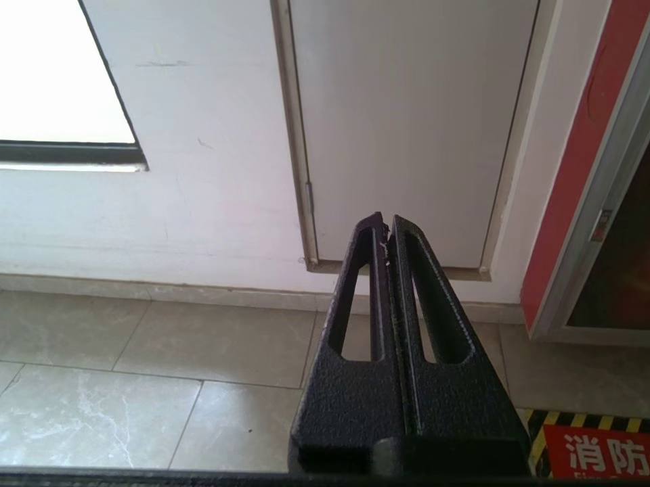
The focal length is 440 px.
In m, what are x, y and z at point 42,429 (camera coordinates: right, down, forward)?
(-0.786, 0.521, 1.259)

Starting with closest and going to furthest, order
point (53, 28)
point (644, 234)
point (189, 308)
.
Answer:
point (644, 234)
point (53, 28)
point (189, 308)

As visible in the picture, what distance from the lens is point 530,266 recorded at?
47.62 inches

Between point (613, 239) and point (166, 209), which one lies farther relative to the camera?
point (166, 209)

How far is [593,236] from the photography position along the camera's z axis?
0.920 m

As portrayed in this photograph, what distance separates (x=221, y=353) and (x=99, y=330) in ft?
1.433

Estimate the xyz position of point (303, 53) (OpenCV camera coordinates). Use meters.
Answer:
(-0.047, -0.421, 0.987)

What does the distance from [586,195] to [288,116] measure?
680 millimetres

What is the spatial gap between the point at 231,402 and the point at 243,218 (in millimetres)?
529

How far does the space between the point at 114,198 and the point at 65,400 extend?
608mm

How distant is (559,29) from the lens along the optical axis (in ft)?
2.761

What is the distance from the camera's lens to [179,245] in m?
1.387

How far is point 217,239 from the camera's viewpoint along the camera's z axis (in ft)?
4.414

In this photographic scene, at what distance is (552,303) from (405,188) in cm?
46.8

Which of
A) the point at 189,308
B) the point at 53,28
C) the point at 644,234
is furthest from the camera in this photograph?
the point at 189,308

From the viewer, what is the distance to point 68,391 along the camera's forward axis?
1336 millimetres

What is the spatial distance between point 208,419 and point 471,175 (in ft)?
3.186

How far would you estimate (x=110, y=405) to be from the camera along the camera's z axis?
129.2cm

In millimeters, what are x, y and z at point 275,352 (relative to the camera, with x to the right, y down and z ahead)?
(-155, 339, 1376)

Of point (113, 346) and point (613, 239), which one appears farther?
point (113, 346)

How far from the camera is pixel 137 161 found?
48.32 inches

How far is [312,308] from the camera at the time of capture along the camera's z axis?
1.469 meters

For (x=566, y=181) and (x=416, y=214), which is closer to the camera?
(x=566, y=181)
